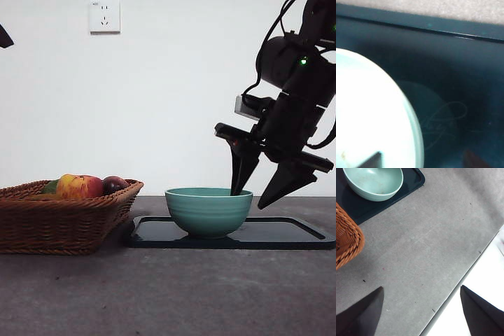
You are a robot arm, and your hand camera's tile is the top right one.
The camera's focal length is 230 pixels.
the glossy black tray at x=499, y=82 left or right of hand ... Right
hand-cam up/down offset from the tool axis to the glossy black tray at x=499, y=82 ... 3 cm up
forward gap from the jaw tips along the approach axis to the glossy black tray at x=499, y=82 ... 4 cm
